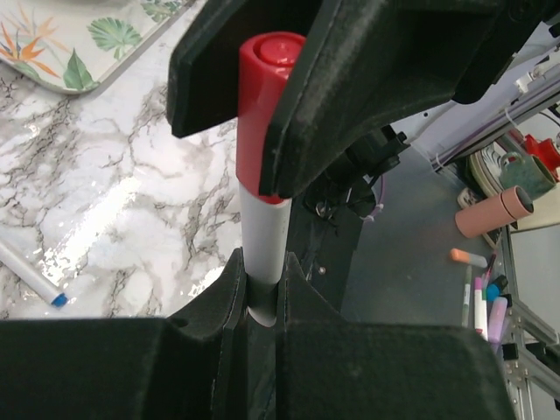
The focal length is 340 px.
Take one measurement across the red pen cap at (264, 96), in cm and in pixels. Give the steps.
True span ≈ 3.1 cm
Edges: (251, 193), (274, 32)
Span in pixels = √((274 - 251)² + (193 - 32)²) = 163 px
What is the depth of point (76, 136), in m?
0.375
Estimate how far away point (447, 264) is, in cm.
67.1
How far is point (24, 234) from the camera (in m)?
0.310
